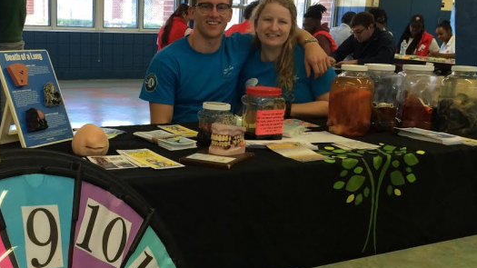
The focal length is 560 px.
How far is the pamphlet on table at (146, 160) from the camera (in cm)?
165.8
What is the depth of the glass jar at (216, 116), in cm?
184.7
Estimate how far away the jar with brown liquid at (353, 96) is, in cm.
212.5
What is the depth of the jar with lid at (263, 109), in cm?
198.2
